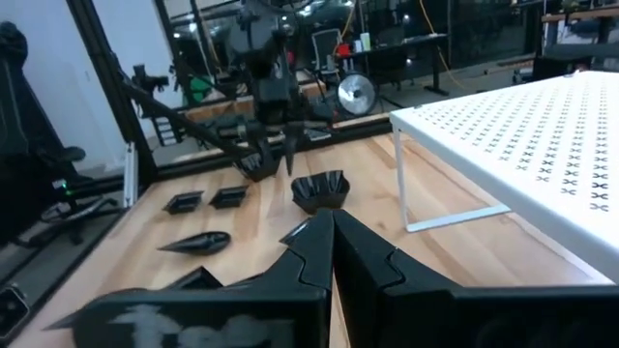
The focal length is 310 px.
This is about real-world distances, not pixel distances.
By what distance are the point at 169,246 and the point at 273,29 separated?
334mm

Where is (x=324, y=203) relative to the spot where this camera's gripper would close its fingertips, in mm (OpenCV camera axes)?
(14, 29, 370)

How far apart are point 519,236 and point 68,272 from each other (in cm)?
60.3

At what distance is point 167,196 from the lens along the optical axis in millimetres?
657

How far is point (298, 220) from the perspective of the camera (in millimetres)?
474

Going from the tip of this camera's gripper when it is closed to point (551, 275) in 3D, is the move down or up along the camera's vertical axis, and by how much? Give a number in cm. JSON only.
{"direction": "down", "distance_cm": 8.0}

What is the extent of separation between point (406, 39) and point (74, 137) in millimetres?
4137

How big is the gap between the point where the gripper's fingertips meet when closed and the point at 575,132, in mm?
203

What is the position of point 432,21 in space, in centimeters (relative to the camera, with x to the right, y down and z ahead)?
(172.1, -207.5, 433.3)

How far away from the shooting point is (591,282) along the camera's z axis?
0.919 ft

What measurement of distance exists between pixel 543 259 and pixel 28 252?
3221 millimetres

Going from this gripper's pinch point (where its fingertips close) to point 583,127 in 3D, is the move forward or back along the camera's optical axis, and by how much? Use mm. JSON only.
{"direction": "forward", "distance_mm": 109}

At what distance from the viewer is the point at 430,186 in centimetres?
49.3

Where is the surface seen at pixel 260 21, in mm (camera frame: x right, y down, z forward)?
(-67, -212, 444)

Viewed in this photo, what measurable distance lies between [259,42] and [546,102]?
340 millimetres

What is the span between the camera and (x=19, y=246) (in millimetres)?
2540

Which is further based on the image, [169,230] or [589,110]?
[169,230]

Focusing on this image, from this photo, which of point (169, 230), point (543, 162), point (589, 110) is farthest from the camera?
point (169, 230)

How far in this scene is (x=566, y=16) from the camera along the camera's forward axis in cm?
295.5

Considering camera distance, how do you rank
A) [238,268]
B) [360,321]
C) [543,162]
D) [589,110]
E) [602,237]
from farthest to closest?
[238,268]
[589,110]
[543,162]
[602,237]
[360,321]

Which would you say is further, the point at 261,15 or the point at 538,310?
the point at 261,15

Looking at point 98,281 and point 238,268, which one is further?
point 98,281

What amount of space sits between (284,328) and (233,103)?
5.751 feet

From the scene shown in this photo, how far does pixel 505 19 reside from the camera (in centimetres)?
445.8

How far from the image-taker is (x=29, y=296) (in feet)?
1.289

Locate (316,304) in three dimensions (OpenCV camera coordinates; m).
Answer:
(0.001, 0.015, 0.035)

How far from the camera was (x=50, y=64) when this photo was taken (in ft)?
10.570
